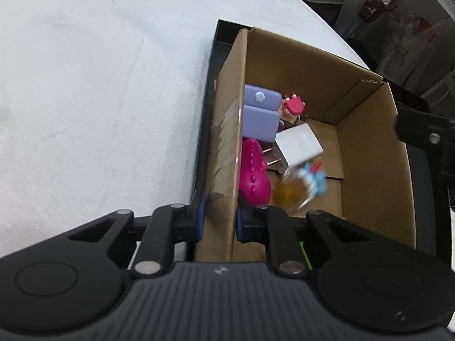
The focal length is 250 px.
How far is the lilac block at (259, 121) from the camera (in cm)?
19.5
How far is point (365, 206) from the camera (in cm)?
19.3
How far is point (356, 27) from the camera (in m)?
0.620
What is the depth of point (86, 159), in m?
0.185
